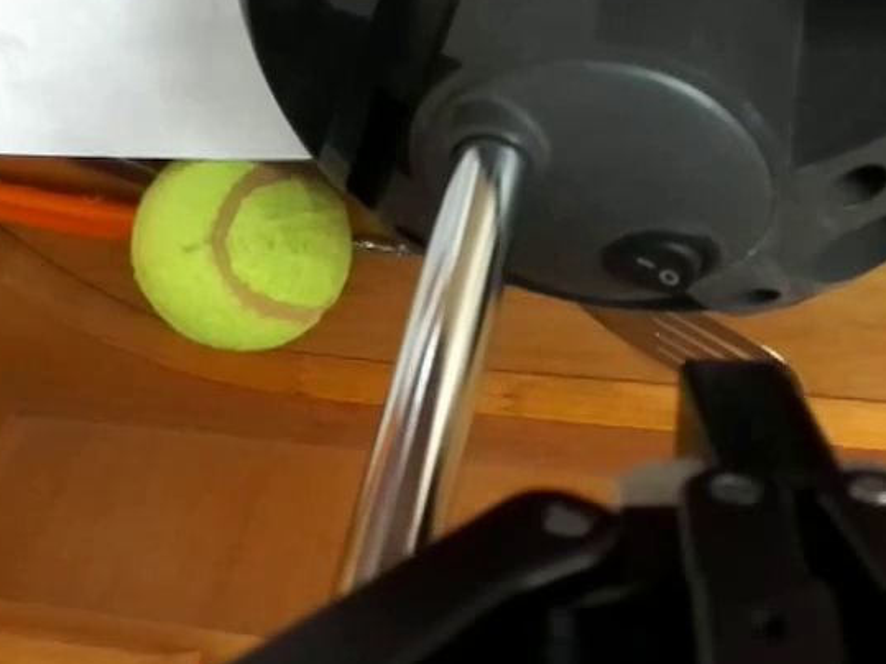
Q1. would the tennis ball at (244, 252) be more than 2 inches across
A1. yes

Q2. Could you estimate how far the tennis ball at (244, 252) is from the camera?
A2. 33.0 centimetres

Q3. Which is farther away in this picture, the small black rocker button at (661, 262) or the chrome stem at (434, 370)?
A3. the small black rocker button

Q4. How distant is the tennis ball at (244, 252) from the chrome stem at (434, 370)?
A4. 16.0 centimetres

